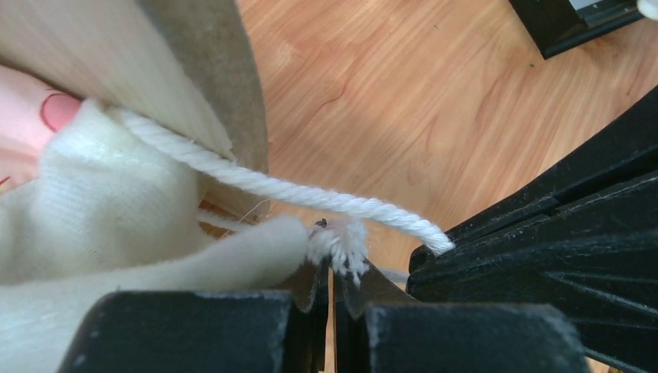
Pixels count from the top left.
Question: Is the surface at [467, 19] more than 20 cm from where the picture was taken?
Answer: yes

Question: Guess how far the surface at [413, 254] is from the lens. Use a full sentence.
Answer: Seen from the camera, the surface at [413, 254] lies at a depth of 10.5 cm.

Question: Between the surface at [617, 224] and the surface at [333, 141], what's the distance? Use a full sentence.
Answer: The distance of the surface at [617, 224] from the surface at [333, 141] is about 16.4 cm.

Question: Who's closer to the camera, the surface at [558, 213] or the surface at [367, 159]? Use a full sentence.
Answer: In the comparison between the surface at [558, 213] and the surface at [367, 159], the closer to the camera is the surface at [558, 213].

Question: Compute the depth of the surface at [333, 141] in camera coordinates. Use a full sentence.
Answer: The estimated depth of the surface at [333, 141] from the camera is 21.6 cm.

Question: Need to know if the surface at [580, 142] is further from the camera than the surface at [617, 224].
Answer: yes

